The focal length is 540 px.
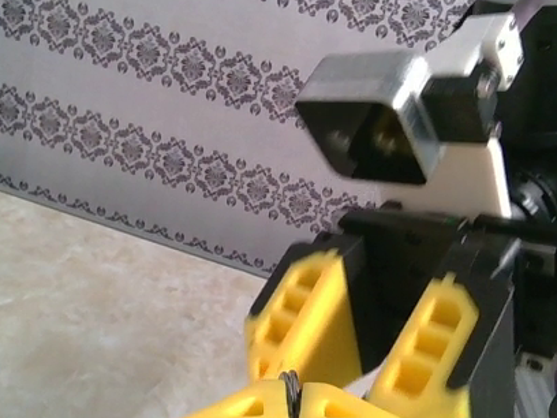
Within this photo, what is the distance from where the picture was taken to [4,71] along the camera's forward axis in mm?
718

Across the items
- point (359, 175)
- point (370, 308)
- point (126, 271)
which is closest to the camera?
point (359, 175)

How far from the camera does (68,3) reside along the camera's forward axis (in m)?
0.668

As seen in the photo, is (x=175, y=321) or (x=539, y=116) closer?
(x=539, y=116)

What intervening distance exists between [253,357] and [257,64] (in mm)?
528

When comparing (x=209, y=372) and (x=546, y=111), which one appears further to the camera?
(x=209, y=372)

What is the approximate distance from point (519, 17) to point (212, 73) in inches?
20.56

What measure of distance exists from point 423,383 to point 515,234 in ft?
0.222

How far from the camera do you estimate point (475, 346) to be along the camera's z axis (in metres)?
0.152

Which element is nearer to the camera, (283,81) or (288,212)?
(283,81)

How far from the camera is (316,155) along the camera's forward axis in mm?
691

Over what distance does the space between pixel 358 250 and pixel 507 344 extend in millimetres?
64

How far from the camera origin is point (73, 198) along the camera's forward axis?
30.62 inches

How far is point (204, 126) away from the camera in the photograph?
701mm

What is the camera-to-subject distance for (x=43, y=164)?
2.505ft

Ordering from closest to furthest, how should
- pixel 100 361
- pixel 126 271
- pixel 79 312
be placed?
pixel 100 361 → pixel 79 312 → pixel 126 271

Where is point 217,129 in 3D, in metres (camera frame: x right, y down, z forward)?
(-0.078, -0.103, 0.699)

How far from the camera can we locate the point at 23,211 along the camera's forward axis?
25.98 inches

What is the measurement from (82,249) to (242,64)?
0.290 meters

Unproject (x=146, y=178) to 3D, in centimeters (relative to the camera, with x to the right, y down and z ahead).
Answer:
(-18.1, -4.2, 74.4)

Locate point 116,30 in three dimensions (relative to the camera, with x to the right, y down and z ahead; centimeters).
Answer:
(-20.1, -22.1, 67.2)

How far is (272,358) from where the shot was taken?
0.587ft

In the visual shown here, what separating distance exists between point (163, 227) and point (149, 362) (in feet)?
0.996
